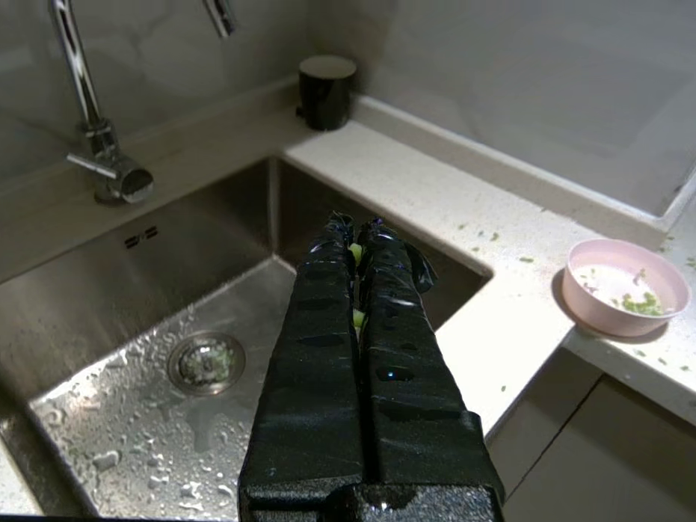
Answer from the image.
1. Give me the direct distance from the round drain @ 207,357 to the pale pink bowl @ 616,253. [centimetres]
55.2 cm
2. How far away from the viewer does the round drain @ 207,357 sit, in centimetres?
73.5 cm
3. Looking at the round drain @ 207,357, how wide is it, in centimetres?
11.4 cm
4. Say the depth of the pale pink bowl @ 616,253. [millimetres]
555 mm
